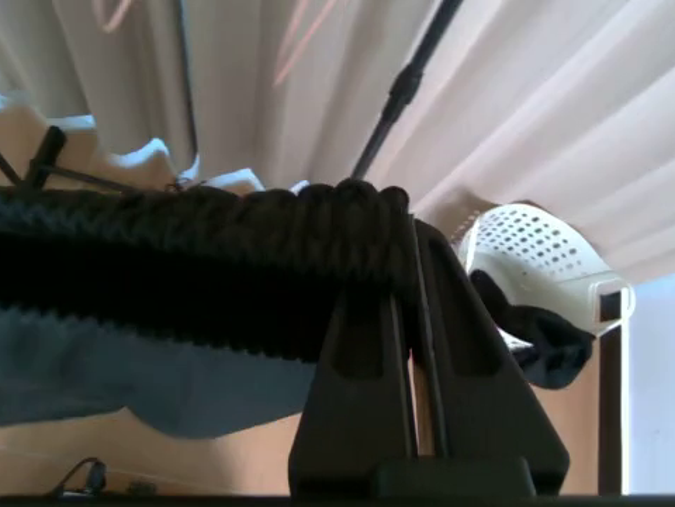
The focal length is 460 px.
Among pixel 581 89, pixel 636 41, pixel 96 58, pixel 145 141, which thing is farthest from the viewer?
pixel 145 141

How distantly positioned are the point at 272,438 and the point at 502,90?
986 millimetres

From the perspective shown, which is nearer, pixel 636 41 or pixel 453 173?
pixel 636 41

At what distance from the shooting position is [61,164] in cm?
131.5

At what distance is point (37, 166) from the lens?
50.05 inches

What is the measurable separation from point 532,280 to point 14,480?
1438 mm

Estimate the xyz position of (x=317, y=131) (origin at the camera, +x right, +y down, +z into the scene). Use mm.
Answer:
(-49, -304, 1149)

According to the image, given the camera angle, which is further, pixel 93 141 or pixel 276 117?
pixel 93 141

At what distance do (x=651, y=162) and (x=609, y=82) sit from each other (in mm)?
259

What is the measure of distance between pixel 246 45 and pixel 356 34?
0.719 ft

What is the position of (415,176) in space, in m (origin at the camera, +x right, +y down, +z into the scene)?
(0.204, -0.200, 1.184)

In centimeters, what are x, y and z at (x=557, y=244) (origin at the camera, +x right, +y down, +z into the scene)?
(63.0, -2.6, 127.3)

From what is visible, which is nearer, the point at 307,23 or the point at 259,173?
the point at 307,23

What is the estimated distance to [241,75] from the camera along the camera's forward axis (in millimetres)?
983

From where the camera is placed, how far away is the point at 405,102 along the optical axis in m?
0.602

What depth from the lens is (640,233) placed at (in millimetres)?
1145

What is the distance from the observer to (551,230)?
125.2cm

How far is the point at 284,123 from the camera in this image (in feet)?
3.402

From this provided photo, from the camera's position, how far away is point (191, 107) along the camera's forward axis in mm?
1048

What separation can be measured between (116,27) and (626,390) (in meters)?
1.651

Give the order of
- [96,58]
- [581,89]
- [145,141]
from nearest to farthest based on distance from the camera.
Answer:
1. [581,89]
2. [96,58]
3. [145,141]

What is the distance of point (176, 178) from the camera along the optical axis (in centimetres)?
137.3

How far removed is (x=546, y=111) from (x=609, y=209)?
0.394 metres
